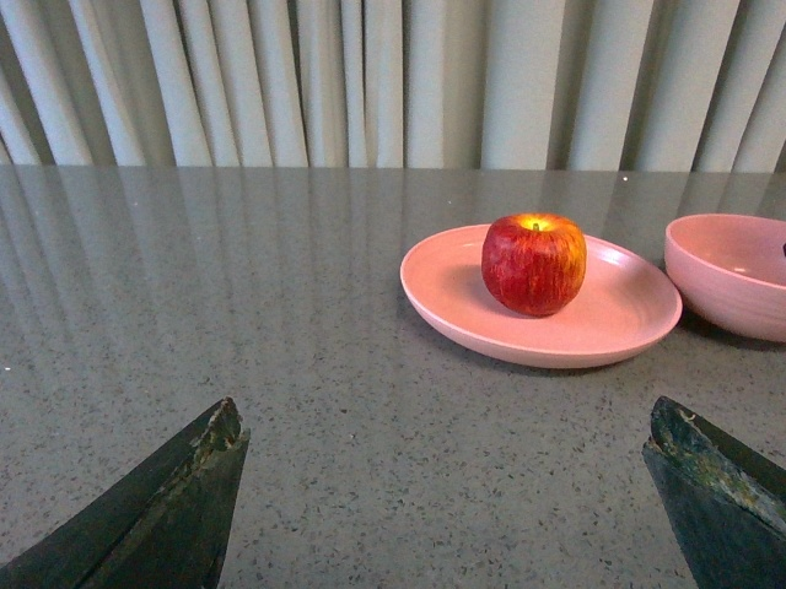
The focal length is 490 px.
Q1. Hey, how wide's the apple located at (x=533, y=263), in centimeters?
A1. 7

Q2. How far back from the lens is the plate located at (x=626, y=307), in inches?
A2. 14

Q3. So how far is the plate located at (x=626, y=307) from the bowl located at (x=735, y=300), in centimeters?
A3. 7

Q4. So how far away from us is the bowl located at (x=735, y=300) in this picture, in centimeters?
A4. 30

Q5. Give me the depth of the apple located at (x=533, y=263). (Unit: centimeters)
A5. 31

